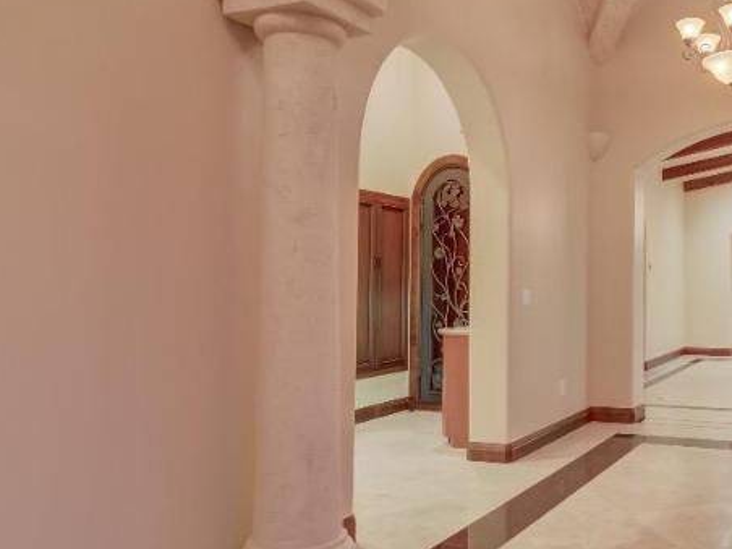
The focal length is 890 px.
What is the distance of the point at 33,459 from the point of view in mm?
3197

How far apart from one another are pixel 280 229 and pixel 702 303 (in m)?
15.4

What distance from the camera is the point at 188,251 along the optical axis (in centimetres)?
373

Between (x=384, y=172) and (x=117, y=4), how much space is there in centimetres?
612

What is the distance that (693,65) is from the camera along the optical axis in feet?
25.5

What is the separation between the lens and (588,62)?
8.22 metres

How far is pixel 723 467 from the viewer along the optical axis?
6.37 meters

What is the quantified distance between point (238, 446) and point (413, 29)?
8.58ft

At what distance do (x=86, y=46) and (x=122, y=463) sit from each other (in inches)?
59.7

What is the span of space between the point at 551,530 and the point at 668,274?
1205cm

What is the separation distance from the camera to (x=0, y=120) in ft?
9.77

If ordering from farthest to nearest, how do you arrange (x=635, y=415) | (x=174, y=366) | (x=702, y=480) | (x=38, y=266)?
(x=635, y=415)
(x=702, y=480)
(x=174, y=366)
(x=38, y=266)

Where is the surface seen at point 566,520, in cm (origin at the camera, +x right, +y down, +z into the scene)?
(114, 134, 514)

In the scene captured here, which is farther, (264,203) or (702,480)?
(702,480)

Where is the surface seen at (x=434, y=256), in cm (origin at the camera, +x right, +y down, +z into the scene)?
(76, -22, 945)

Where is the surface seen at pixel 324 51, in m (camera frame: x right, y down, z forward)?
(-0.17, -0.98, 3.80)

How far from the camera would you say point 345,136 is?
463cm

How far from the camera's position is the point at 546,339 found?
7378 mm

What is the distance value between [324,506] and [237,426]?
1.64ft

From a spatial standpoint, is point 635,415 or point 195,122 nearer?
point 195,122

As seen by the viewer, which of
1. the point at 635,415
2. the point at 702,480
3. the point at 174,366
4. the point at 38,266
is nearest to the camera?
the point at 38,266

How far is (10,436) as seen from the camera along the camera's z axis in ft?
10.2
